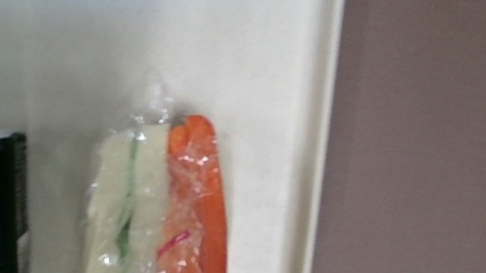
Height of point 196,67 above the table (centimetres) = 0.0
